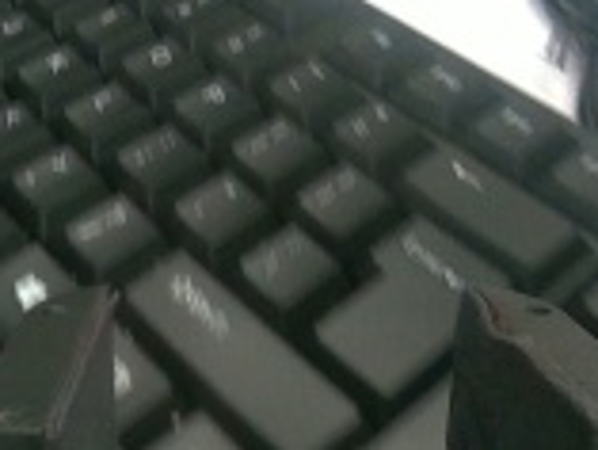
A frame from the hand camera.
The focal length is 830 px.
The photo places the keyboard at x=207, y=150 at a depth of 17 centimetres.
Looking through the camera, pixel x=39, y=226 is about 16 centimetres away.
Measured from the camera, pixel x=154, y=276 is 15 centimetres away.
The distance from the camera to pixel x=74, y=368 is 8 centimetres.
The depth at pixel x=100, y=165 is 17 centimetres.
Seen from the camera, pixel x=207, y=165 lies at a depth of 17 centimetres.
